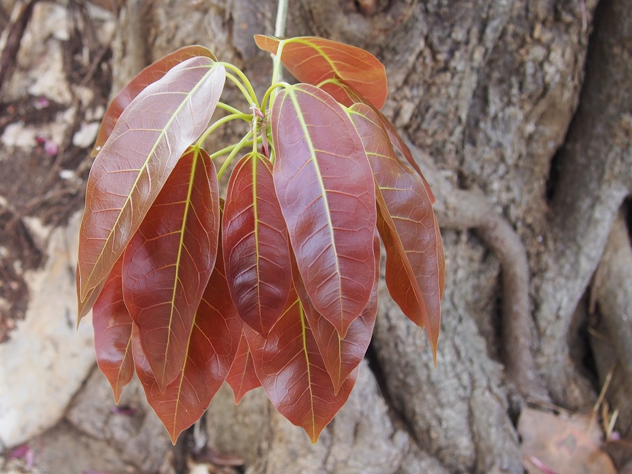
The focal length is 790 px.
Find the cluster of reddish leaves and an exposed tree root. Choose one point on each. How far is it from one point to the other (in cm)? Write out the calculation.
Cluster of reddish leaves: at (263, 237), depth ≈ 45.1 cm
Exposed tree root: at (511, 273), depth ≈ 83.4 cm
Gap across the image ≈ 28.1 cm
Depth gap = 83.4 − 45.1 = 38.3 cm
Distance = √(gap across the image² + depth gap²) = √(28.1² + 38.3²) = 47.5 cm
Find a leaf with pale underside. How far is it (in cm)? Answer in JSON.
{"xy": [141, 162], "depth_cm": 43.9}
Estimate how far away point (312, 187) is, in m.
0.426
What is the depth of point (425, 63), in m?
0.745
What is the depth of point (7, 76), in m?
0.980
